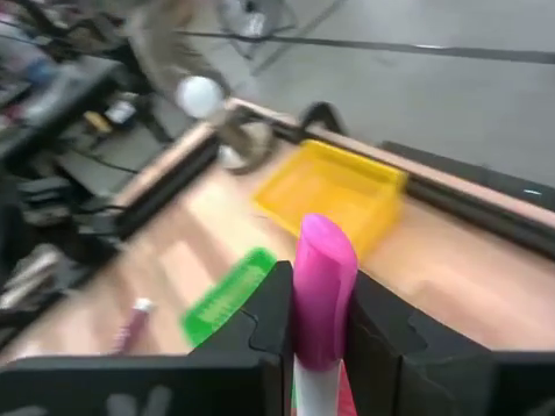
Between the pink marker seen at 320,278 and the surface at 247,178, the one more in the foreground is the pink marker seen at 320,278.
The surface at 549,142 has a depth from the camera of 139.6 cm.
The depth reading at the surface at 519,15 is 197.8 cm.
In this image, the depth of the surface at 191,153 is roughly 69.3 cm.
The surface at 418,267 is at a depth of 35.4 cm.
